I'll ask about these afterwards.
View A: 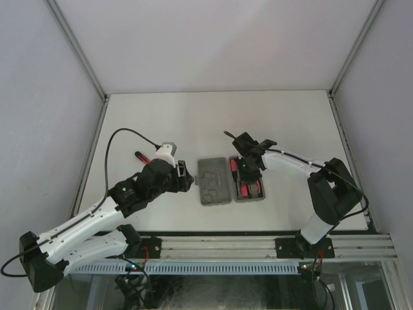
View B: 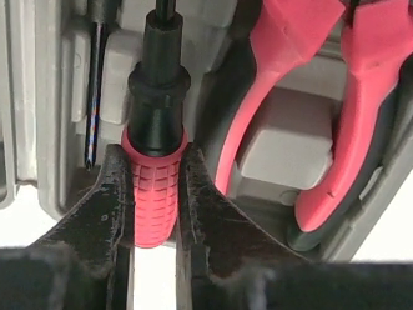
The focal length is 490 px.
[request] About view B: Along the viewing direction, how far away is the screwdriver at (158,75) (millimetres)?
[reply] 118
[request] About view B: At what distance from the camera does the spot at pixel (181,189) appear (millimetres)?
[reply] 118
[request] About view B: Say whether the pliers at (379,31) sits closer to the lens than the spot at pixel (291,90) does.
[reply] Yes.
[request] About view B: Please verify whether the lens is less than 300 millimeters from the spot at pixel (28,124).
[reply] Yes.
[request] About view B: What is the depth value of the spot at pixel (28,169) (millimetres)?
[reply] 178
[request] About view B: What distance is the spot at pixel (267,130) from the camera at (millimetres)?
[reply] 158
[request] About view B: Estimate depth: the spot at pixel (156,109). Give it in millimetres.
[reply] 123
